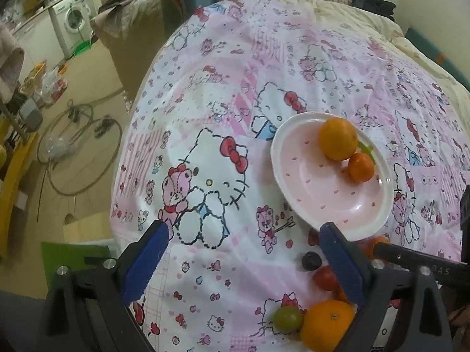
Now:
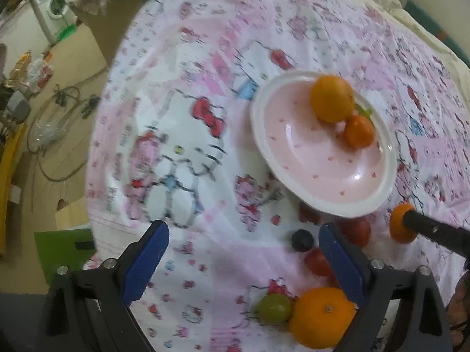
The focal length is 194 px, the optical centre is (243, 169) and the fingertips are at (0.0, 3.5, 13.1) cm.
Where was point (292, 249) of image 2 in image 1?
[302, 268]
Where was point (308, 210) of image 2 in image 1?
[316, 235]
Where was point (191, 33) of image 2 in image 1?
[215, 73]
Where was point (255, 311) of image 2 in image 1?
[270, 321]
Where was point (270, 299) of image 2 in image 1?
[283, 310]
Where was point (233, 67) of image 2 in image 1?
[253, 109]
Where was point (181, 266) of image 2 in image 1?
[209, 281]
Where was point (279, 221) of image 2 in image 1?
[292, 245]
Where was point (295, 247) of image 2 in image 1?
[305, 267]
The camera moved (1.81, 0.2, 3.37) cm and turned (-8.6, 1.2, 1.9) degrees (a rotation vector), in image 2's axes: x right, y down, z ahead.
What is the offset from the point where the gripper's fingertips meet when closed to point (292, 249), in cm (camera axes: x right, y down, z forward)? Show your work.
In image 1: (302, 268)
Lens distortion: too large to triangulate
Estimated depth ≈ 17.0 cm
Right of the camera ≈ 4.7 cm
Down from the camera ≈ 7.6 cm
From the fingertips = (right, down, depth) − fingertips = (4.7, 7.6, 17.0) − (0.0, 3.5, 13.1) = (4.7, 4.1, 3.9) cm
Is that point where the fingertips would close? no
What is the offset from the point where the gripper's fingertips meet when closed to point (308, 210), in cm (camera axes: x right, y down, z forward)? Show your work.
In image 1: (316, 235)
Lens distortion: too large to triangulate
Estimated depth ≈ 18.4 cm
Right of the camera ≈ 6.6 cm
Down from the camera ≈ 4.1 cm
From the fingertips = (right, down, depth) − fingertips = (6.6, 4.1, 18.4) − (0.0, 3.5, 13.1) = (6.6, 0.6, 5.3) cm
Is that point where the fingertips would close? no
